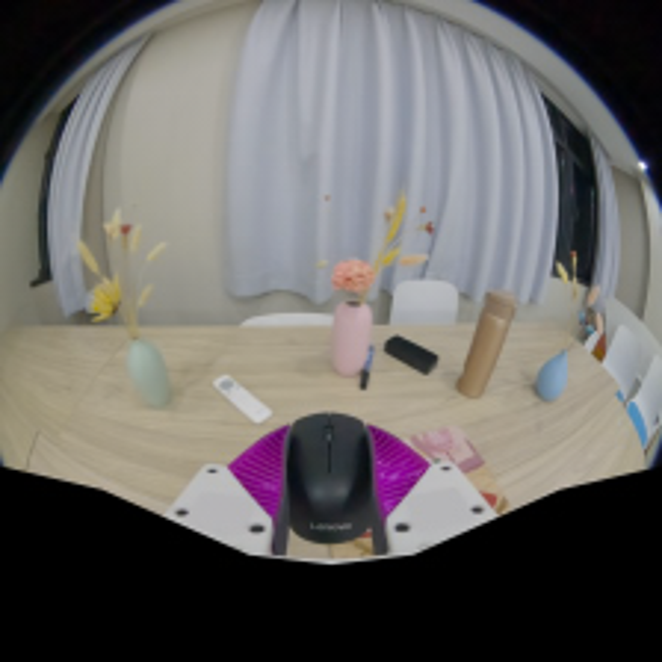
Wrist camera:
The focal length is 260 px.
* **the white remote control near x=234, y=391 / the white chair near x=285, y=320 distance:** 31 centimetres
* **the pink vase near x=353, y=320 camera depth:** 45 centimetres
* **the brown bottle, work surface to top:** 21 centimetres
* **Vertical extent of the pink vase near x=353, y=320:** 14 centimetres
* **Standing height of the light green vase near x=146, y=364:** 13 centimetres
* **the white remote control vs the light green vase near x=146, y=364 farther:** the white remote control
